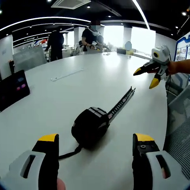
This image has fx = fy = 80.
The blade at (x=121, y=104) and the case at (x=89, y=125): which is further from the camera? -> the blade
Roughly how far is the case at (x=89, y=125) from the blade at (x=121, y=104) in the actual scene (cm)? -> about 18.7 cm
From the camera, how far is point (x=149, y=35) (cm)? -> about 341.1 cm
